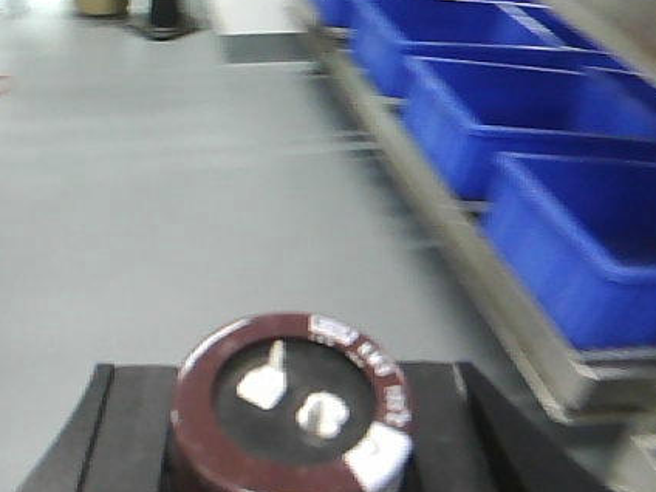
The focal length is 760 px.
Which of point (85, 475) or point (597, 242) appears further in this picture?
point (597, 242)

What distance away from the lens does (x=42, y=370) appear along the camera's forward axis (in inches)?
58.68

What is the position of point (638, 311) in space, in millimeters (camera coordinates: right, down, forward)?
(456, 96, 1174)

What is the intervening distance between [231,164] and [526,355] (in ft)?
3.736

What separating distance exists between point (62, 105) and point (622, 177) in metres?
1.649

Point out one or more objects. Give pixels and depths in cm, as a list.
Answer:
- dark brown can (291, 399): 10.5 cm

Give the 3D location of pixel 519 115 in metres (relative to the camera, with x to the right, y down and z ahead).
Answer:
(0.440, -0.304, 1.795)

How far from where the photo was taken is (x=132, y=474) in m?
0.097

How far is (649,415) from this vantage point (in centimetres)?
122.0

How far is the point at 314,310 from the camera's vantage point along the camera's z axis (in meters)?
1.704

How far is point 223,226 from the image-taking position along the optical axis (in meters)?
1.915

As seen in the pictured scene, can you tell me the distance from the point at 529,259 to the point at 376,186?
0.888 metres

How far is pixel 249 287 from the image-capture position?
1.743m

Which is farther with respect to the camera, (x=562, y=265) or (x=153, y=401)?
(x=562, y=265)

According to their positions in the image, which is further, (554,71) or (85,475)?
(554,71)

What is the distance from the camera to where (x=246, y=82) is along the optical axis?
2.560 m

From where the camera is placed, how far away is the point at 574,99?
1802 mm

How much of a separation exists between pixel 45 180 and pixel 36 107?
16.72 inches
